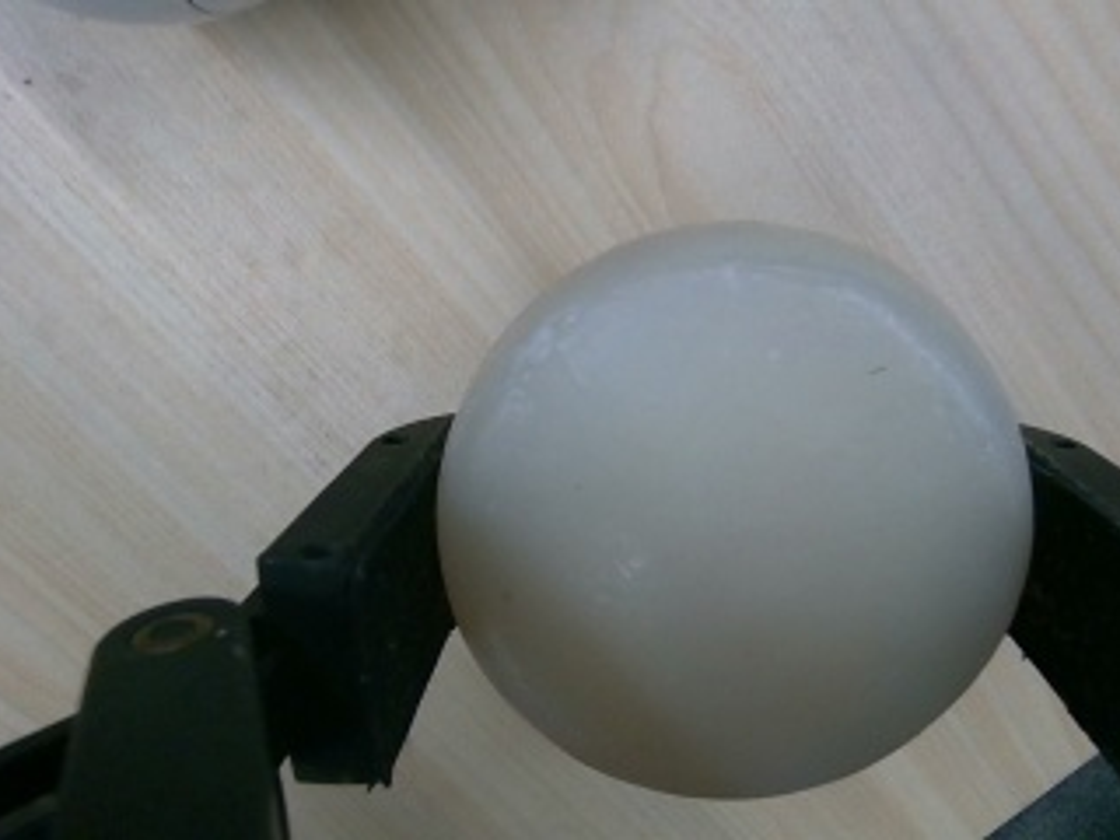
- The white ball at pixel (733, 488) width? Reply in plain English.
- A gripper closing on the white ball at pixel (733, 488) needs an opening of about 6.3cm.
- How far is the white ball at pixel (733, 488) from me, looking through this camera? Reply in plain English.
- The z-distance from the camera to the white ball at pixel (733, 488) is 7.5cm.
